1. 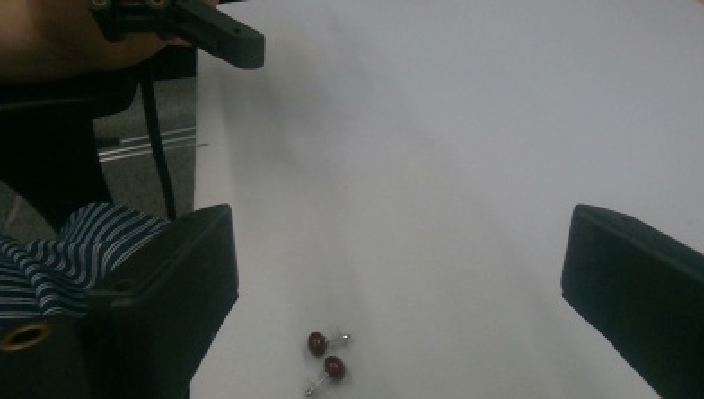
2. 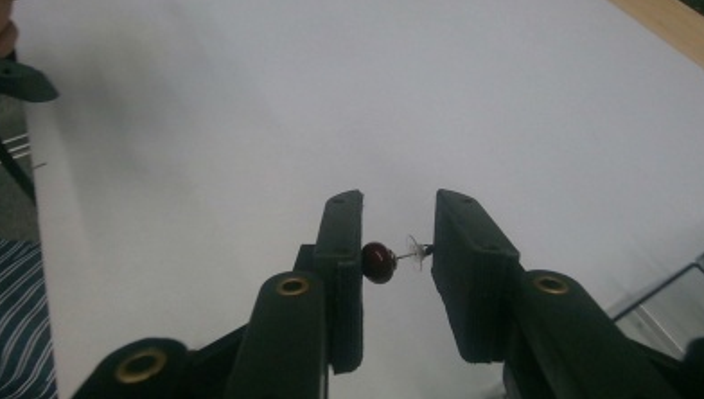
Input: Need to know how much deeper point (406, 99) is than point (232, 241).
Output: 0.061 m
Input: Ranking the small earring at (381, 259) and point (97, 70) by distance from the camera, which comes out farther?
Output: point (97, 70)
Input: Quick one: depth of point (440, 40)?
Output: 0.339 m
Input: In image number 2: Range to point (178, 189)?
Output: 0.261 m
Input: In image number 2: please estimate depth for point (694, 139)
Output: 0.279 m
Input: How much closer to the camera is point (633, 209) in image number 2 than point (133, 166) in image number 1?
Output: 0.888 m
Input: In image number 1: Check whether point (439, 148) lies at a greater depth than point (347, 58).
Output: nope
